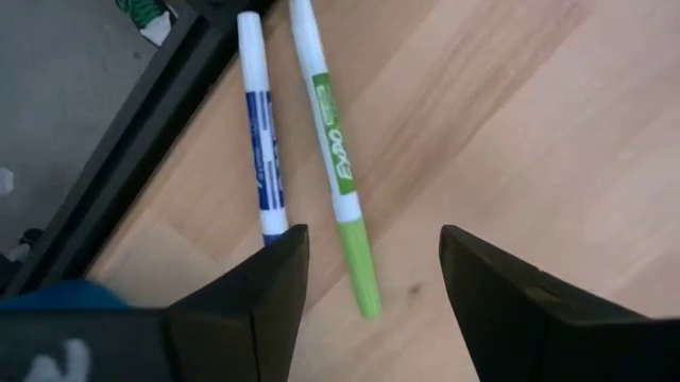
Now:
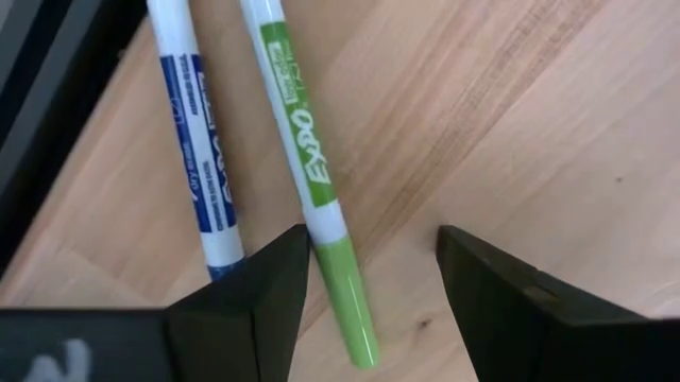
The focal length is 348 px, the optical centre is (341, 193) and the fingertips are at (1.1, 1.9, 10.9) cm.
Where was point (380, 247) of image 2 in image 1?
[385, 227]
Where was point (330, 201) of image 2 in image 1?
[351, 191]
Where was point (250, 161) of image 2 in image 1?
[298, 159]
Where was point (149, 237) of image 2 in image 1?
[223, 212]
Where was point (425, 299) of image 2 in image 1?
[418, 271]
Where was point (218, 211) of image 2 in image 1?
[274, 195]
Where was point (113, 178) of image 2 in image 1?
[203, 169]
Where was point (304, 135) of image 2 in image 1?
[336, 146]
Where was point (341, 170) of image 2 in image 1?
[360, 171]
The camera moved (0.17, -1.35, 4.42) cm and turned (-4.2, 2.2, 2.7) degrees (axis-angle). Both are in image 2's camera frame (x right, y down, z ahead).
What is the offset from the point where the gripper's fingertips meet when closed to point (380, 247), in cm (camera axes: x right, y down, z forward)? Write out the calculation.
Match in image 1: (385, 227)
Lens distortion: small
Corrected for the turn = (385, 227) rotated by (4.2, -2.2, -2.7) degrees = (372, 200)
Shift in y = 200 − 247 = -47 px
Pixels from centre = 200 − 193 = 7 px
Depth = (focal length × move down − pixels from centre × move ahead) ÷ shift = (348 × (-1.35) − 7 × 4.42) ÷ (-47) = (-469.8 − 30.94) ÷ (-47) = -500.74 ÷ (-47) = 10.7 cm
Right of the camera = (x − centre x) × depth ÷ focal length = (380 − 341) × 10.7 ÷ 348 = 1.2 cm
Down from the camera = (y − centre y) × depth ÷ focal length = (247 − 193) × 10.7 ÷ 348 = 1.7 cm
Offset = (right, down, depth) − fingertips = (1.2, 1.7, 10.7) − (1.1, 1.9, 10.9) = (0.1, -0.2, -0.2) cm
Between the fingers? yes
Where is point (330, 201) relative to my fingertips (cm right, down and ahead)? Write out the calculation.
Match in image 1: (351, 191)
Lens distortion: small
Corrected for the turn = (351, 191) rotated by (4.2, -2.2, -2.7) degrees = (337, 165)
Shift in y = 165 − 201 = -36 px
Pixels from centre = 165 − 193 = -28 px
Depth = (focal length × move down − pixels from centre × move ahead) ÷ shift = (348 × (-1.35) − (-28) × 4.42) ÷ (-36) = (-469.8 − (-123.76)) ÷ (-36) = -346.04 ÷ (-36) = 9.6 cm
Right of the camera = (x − centre x) × depth ÷ focal length = (330 − 341) × 9.6 ÷ 348 = -0.3 cm
Down from the camera = (y − centre y) × depth ÷ focal length = (201 − 193) × 9.6 ÷ 348 = 0.2 cm
Offset = (right, down, depth) − fingertips = (-0.3, 0.2, 9.6) − (1.1, 1.9, 10.9) = (-1.4, -1.7, -1.3) cm
Between the fingers? no
